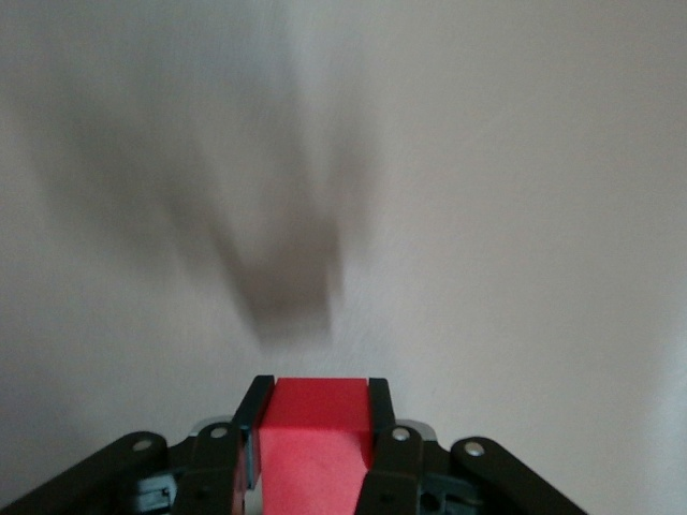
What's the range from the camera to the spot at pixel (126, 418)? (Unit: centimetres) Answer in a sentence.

In camera coordinates, the spot at pixel (126, 418) has a depth of 21 cm.

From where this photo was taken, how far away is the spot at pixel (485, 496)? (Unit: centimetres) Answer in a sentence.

Along the camera's viewing axis, the spot at pixel (485, 496) is 10 cm out.

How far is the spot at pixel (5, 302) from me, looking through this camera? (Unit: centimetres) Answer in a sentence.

The camera is separated from the spot at pixel (5, 302) by 19 cm.

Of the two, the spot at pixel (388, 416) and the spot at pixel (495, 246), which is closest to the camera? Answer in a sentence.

The nearer to the camera, of the spot at pixel (388, 416) and the spot at pixel (495, 246), is the spot at pixel (388, 416).

